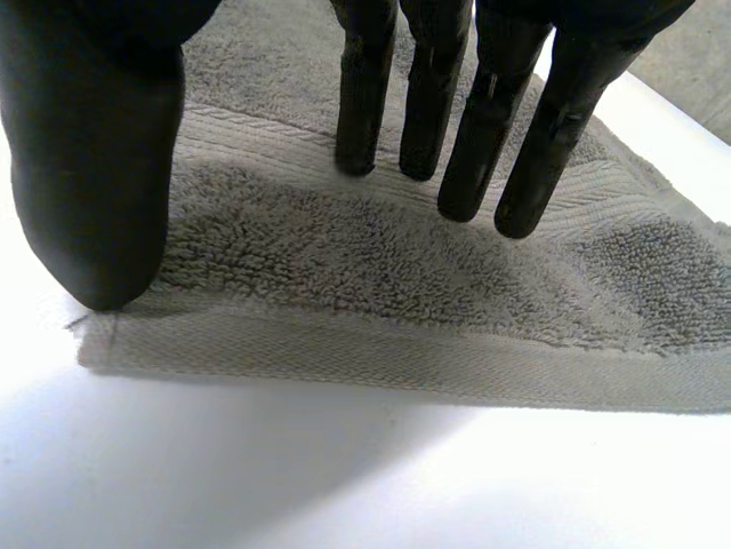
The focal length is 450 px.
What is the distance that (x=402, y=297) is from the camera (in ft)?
0.448

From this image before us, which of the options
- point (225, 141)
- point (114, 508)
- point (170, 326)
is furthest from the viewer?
point (225, 141)

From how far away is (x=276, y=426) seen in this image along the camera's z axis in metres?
0.102

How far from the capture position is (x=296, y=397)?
10.7cm

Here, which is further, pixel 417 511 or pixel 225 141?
pixel 225 141

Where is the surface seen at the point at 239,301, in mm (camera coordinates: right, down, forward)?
(-32, 8, 118)

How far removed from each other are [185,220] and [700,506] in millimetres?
168

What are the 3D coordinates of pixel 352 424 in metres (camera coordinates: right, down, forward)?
(-0.002, 0.037, 0.107)

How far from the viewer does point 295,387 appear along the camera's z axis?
108mm

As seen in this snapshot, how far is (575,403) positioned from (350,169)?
10.5 cm

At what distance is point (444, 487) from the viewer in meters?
0.106

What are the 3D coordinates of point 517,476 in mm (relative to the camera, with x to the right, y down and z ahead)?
(39, 52, 113)

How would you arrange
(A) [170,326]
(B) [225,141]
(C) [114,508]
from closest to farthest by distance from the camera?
(C) [114,508]
(A) [170,326]
(B) [225,141]

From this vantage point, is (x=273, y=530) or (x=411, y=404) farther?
(x=411, y=404)

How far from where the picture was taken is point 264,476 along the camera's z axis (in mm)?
95

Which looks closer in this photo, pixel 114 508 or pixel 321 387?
pixel 114 508

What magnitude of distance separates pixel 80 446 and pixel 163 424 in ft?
0.051

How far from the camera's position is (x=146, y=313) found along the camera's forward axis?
0.108 m

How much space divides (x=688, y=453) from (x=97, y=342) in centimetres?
16.9

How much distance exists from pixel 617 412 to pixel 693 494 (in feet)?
0.098

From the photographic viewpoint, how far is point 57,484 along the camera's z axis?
84 millimetres

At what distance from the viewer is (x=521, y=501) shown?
0.359ft
